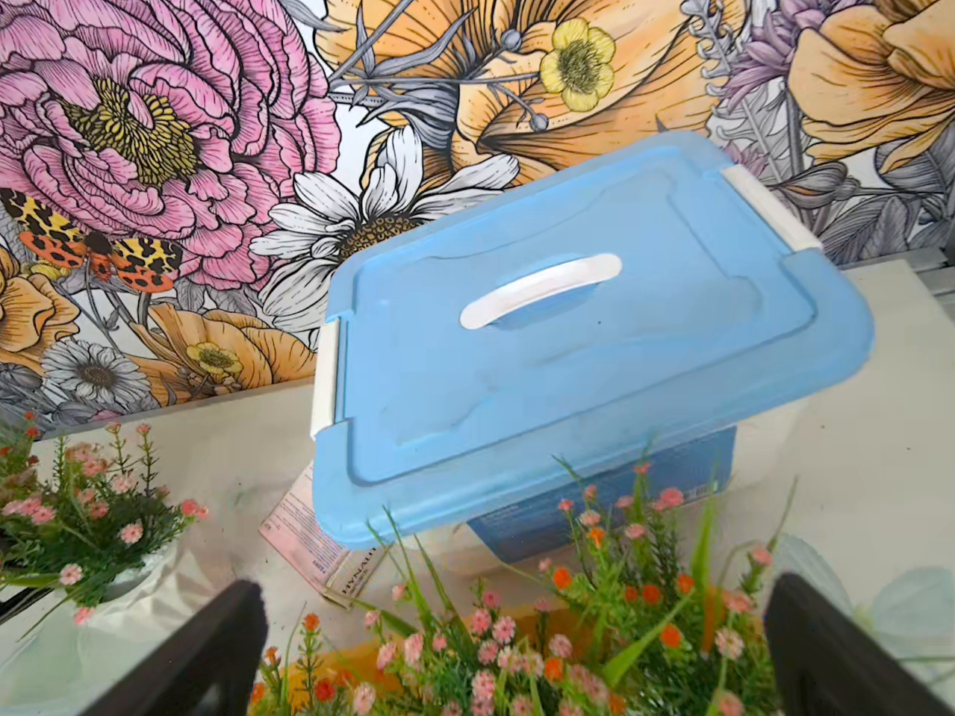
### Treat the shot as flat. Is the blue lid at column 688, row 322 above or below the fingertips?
Above.

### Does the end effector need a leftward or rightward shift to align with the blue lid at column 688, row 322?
Right.

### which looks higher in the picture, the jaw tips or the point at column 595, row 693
The jaw tips.

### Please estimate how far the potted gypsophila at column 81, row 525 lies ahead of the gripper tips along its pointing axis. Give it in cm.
Roughly 16.8 cm.

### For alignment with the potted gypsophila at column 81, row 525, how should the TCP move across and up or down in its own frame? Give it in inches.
Left 11.0 in, down 6.7 in.

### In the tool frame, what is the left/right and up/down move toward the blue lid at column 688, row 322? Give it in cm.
Right 10.0 cm, down 4.4 cm.

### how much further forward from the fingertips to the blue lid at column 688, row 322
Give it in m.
Roughly 0.191 m.

